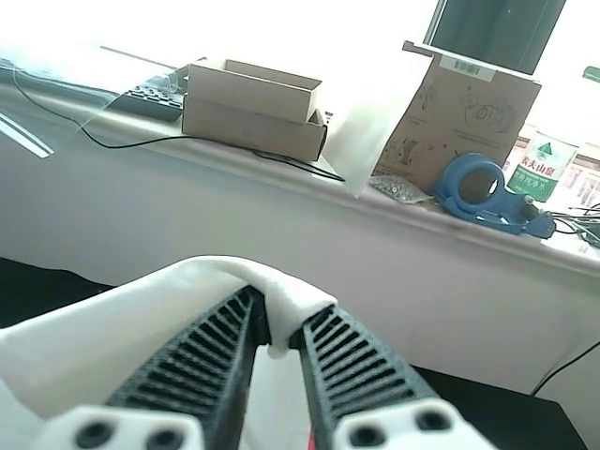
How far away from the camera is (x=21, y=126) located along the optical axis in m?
0.521

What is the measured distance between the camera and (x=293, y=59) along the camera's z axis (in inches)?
33.87

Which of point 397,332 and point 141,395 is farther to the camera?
point 397,332

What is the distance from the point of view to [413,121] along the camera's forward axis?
0.608 m

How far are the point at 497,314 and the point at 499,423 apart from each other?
154 mm

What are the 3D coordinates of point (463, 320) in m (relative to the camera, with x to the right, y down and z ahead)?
(0.250, 0.150, 0.636)

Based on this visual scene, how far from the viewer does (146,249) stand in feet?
2.081

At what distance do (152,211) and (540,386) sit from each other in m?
0.652

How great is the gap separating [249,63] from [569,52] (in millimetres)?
585

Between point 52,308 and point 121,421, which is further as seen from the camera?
point 52,308

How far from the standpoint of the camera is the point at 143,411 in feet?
0.256

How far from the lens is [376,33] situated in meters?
0.836

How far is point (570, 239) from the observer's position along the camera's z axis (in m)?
0.606

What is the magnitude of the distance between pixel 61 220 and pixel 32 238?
0.062 meters

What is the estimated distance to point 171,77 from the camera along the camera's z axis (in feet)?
2.111

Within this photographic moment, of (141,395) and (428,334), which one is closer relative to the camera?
(141,395)

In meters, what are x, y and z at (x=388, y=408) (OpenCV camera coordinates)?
(0.017, 0.035, 0.079)
